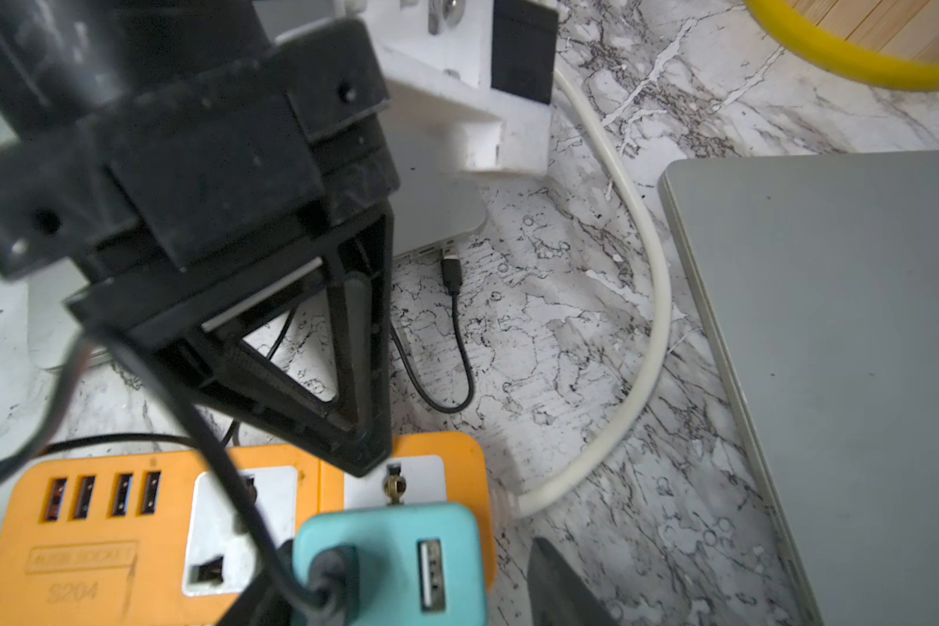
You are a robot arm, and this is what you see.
> Where does the orange power strip sit, left or right, with respect to the gripper?
[A] right
[B] left
[B] left
> Say the depth of the orange power strip.
[A] 8.1 cm
[B] 12.5 cm
[B] 12.5 cm
> How far off are the gripper fingertips from the teal charger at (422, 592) in centimeters?
1.4 cm.
